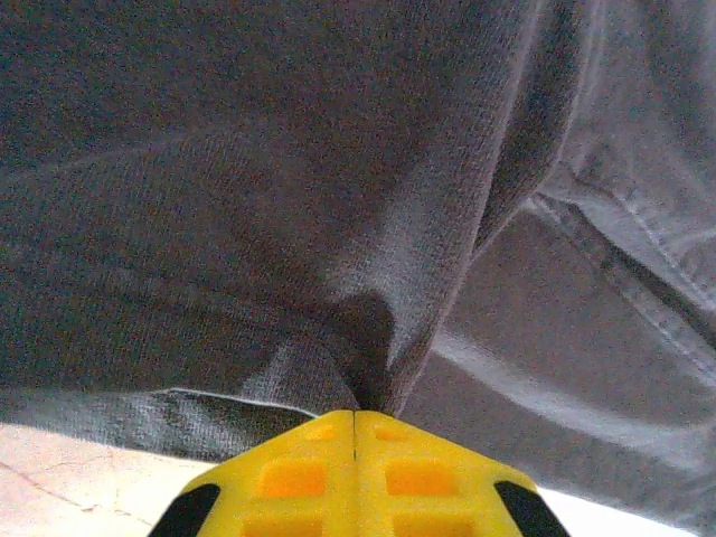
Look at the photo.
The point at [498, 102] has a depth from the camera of 0.098 metres.
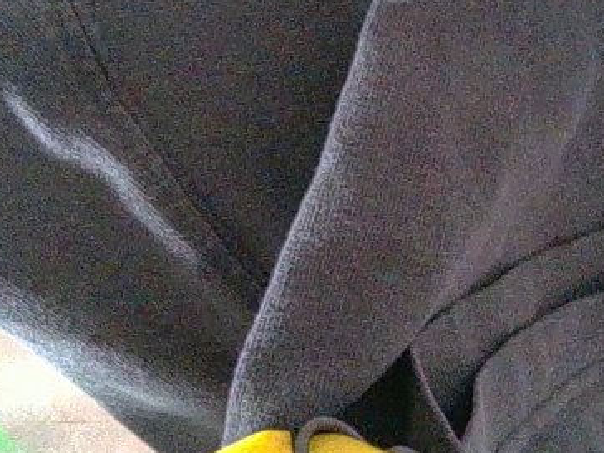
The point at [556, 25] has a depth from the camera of 0.151 metres.
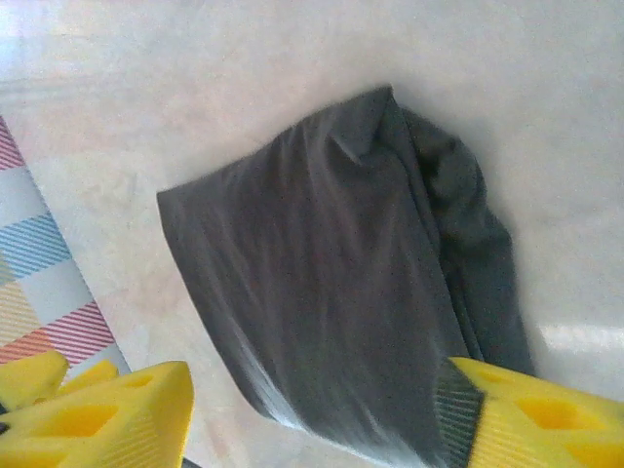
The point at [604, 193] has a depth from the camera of 0.155 metres.
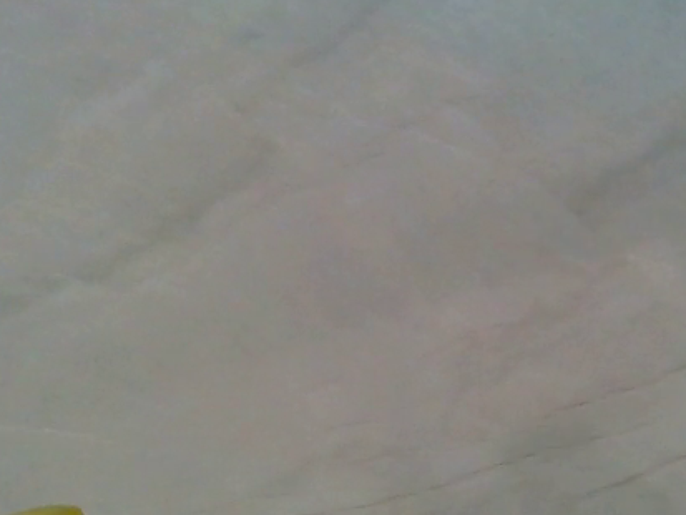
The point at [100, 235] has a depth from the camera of 0.267 metres.
